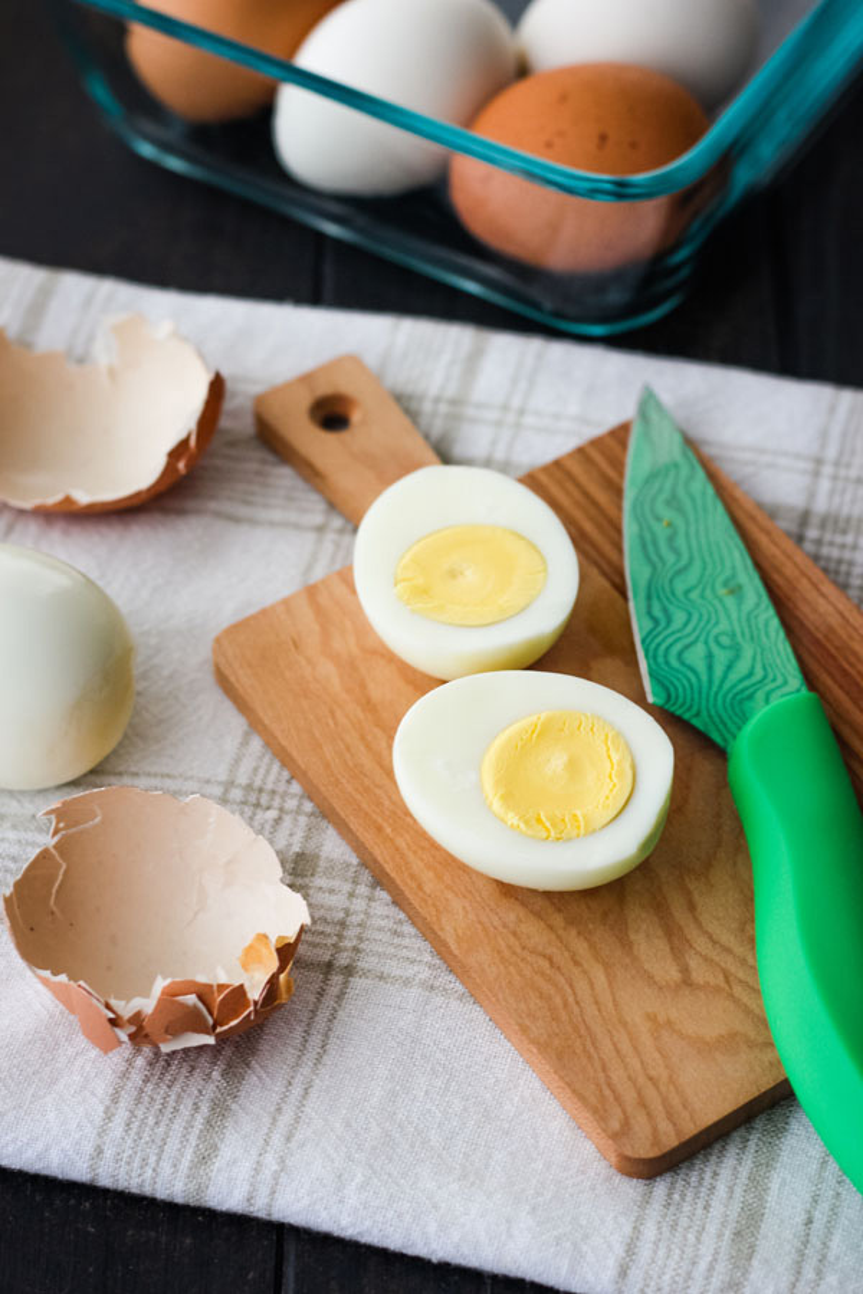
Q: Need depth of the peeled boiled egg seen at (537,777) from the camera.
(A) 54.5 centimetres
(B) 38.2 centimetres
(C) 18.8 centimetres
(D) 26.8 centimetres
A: B
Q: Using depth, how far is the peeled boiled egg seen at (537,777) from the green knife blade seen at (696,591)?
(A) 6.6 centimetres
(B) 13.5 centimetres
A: A
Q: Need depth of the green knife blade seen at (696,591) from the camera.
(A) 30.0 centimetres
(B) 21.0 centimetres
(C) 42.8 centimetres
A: C
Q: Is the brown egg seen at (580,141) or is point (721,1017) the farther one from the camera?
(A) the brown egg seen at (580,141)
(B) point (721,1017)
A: A
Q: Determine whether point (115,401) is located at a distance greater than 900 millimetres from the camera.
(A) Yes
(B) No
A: B
